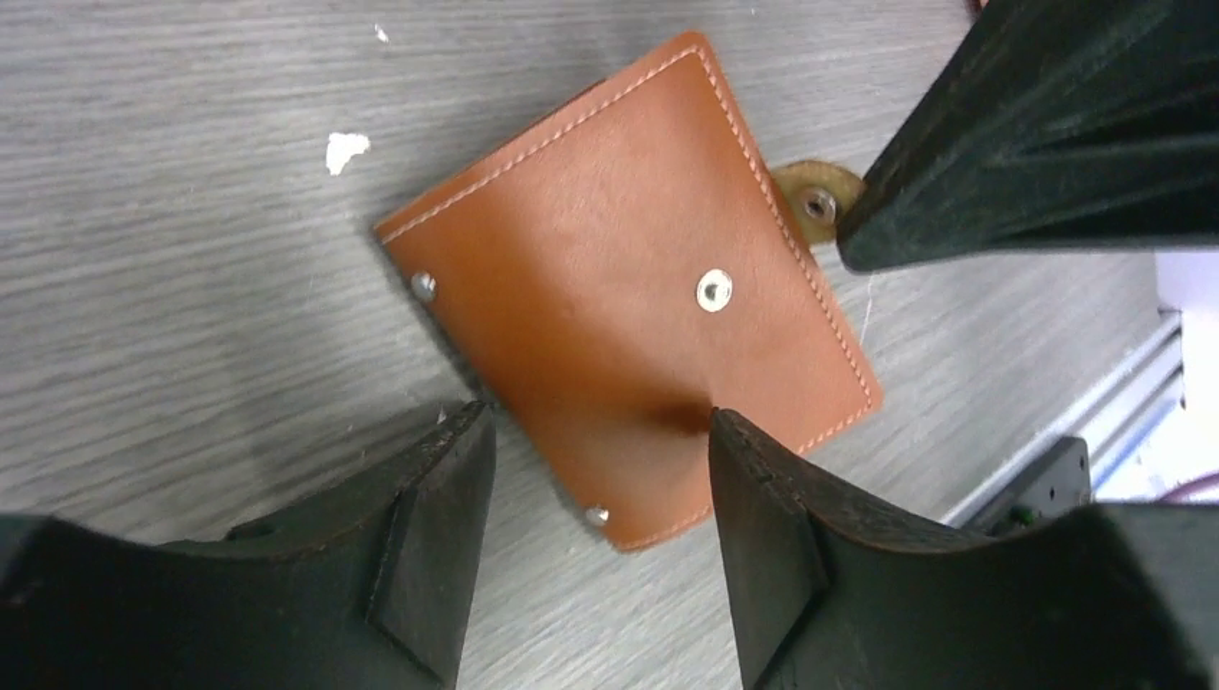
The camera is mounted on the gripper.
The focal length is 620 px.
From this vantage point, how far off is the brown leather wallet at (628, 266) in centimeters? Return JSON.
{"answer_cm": 13.8}
